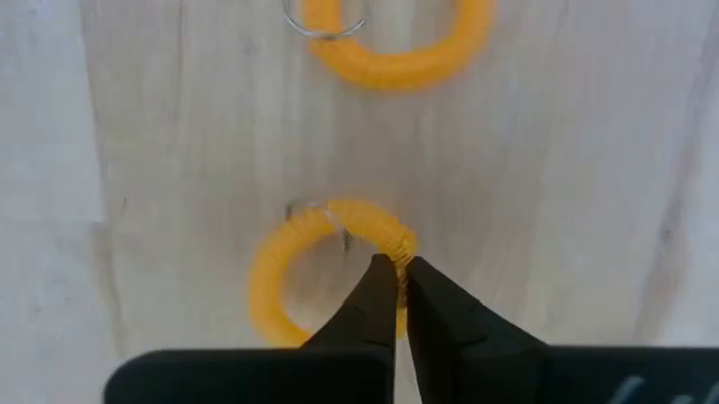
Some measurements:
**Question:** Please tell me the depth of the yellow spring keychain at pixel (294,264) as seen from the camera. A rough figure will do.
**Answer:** around 11 centimeters

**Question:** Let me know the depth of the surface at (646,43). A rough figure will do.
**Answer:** around 10 centimeters

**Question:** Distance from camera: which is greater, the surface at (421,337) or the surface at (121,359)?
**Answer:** the surface at (121,359)

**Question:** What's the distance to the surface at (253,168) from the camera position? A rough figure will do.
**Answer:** around 10 centimeters

